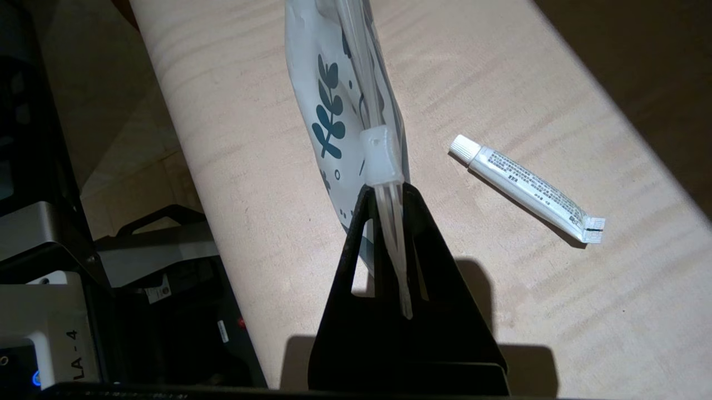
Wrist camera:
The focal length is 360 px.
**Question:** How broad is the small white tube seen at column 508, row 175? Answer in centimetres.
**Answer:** 1.4 cm

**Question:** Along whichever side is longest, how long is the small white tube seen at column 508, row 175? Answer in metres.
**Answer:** 0.078 m

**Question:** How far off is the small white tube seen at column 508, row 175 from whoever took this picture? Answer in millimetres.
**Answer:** 164 mm

